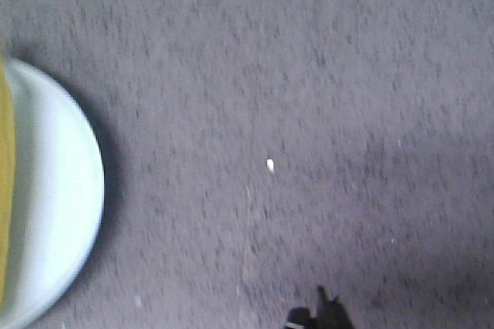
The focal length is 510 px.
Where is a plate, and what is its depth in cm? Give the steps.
Position in the image: (59, 181)
Edges: (36, 318), (59, 86)
Span in the image = √((59 − 36)² + (318 − 86)²) = 233 px
True span ≈ 14.1 cm
Depth = focal length × true span / span in the image = 510 × 14.1 / 233 = 30.9 cm
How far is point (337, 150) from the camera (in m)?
0.332
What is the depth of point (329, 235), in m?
0.321
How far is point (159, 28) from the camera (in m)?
0.349
